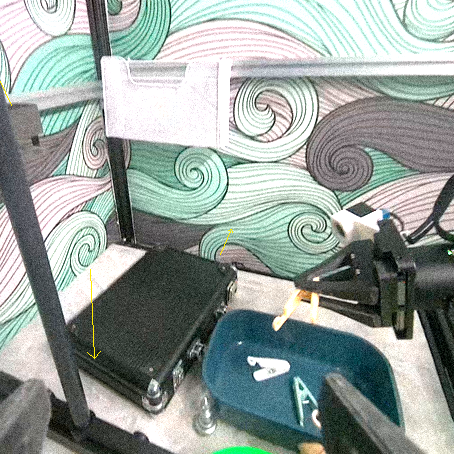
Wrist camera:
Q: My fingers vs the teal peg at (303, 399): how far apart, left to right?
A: 17.6 centimetres right.
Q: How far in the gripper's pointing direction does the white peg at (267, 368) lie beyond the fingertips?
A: 26.5 centimetres.
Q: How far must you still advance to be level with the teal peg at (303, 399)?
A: 21.6 centimetres.
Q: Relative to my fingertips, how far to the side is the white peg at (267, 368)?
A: 13.6 centimetres right.
